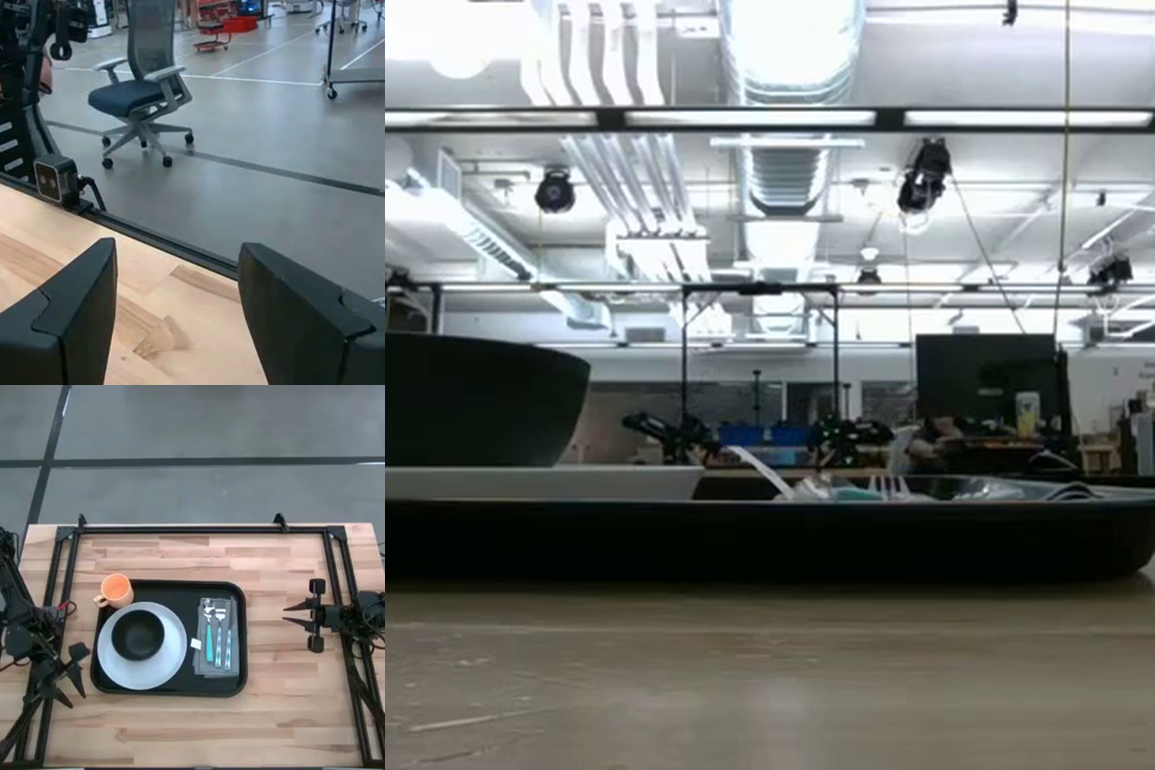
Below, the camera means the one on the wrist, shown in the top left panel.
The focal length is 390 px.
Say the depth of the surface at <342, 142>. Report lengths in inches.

101.6 in.

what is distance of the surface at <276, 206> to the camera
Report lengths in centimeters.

Depth: 199.8 cm.

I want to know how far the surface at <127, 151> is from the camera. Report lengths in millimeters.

2661 mm, roughly.

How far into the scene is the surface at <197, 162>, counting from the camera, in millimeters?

It's about 2452 mm away.

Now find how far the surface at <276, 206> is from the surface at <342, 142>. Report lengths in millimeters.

Looks like 870 mm.

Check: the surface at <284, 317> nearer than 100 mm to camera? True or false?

true

